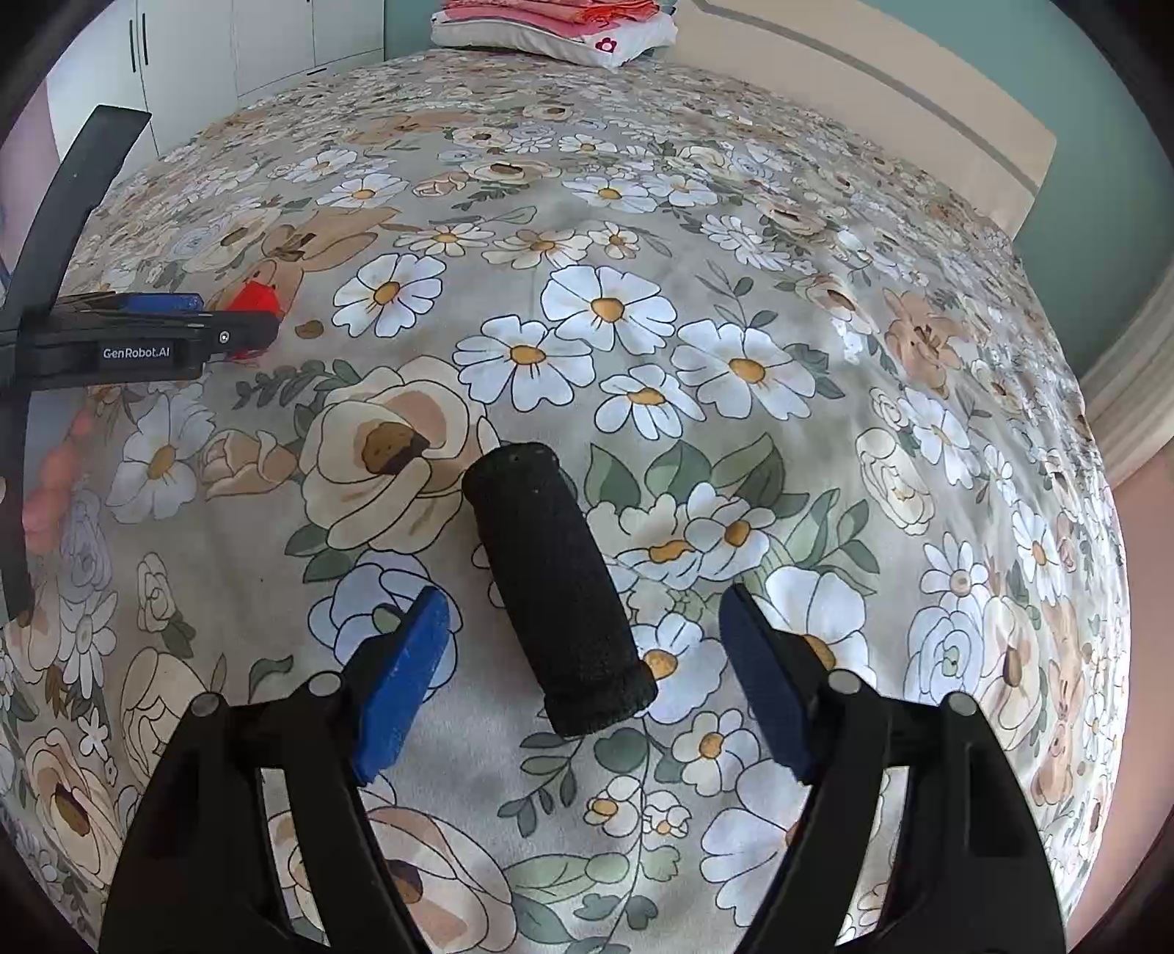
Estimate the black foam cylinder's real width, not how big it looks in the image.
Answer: 0.031 m
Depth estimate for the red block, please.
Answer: 0.187 m
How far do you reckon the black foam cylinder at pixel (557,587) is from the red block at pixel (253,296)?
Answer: 0.232 m
